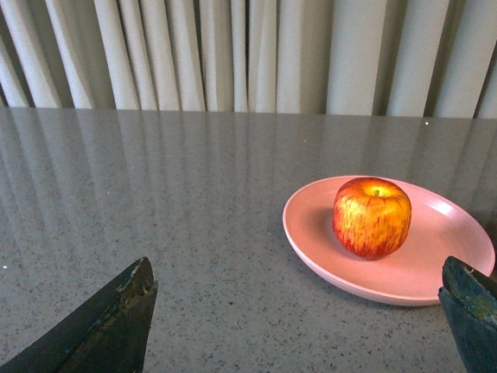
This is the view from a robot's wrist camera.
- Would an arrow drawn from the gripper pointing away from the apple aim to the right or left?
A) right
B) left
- B)
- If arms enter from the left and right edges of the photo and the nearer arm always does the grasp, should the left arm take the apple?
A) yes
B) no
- B)
